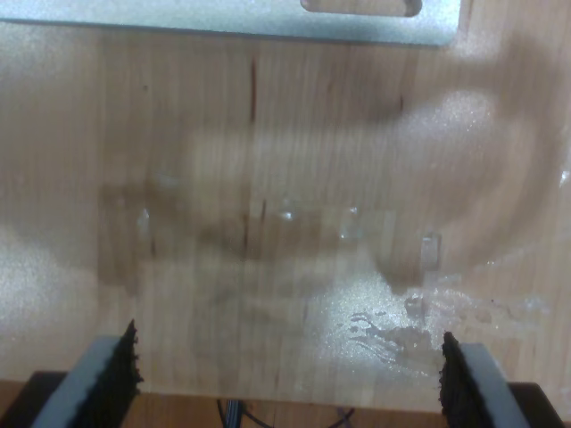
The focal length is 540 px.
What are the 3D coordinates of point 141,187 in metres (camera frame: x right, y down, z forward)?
(-0.045, -0.007, 0.162)

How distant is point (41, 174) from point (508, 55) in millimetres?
138

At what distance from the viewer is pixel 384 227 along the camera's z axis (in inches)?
6.56

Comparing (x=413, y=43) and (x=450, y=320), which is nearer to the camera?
(x=413, y=43)

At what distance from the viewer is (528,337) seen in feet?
0.575

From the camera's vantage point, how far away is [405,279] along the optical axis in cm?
17.1

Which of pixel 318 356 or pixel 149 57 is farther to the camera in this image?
pixel 318 356

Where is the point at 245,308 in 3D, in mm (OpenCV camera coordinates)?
(-15, 31, 172)

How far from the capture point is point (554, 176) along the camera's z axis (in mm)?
163

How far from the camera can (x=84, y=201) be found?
0.163 meters

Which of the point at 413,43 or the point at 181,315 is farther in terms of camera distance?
the point at 181,315

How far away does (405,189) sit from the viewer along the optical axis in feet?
0.537

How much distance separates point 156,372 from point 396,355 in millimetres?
78

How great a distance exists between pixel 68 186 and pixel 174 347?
60mm

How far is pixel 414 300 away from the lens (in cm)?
17.2

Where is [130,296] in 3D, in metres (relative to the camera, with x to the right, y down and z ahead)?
(-0.050, 0.027, 0.171)

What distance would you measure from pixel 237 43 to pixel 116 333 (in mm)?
98

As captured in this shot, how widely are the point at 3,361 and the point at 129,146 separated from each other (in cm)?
8.3

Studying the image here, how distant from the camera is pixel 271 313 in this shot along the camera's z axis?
17.3 cm

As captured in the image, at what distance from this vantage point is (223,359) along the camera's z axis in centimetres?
17.6

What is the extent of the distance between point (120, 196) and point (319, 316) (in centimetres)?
7.2
